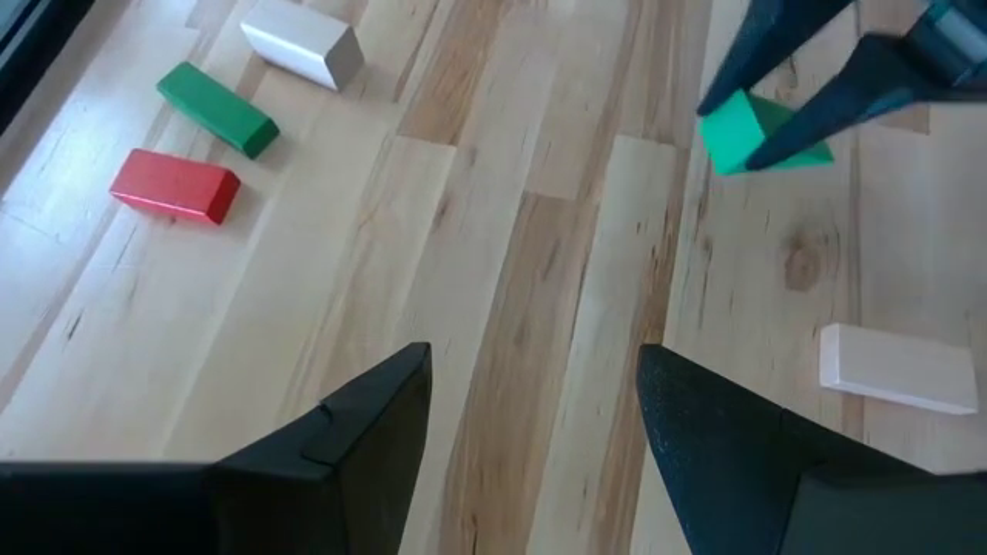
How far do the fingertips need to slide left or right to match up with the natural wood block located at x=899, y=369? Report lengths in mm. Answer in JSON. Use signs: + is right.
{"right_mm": 177}
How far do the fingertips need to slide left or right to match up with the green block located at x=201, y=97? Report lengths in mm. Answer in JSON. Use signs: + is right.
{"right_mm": -187}
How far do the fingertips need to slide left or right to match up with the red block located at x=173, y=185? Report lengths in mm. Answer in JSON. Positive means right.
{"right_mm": -190}
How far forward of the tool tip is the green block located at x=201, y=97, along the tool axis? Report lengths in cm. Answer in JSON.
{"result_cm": 21.7}
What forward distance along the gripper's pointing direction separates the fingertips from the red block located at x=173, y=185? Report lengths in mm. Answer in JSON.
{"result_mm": 179}
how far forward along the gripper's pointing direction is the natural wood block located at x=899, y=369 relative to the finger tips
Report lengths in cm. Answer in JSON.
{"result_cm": 10.7}
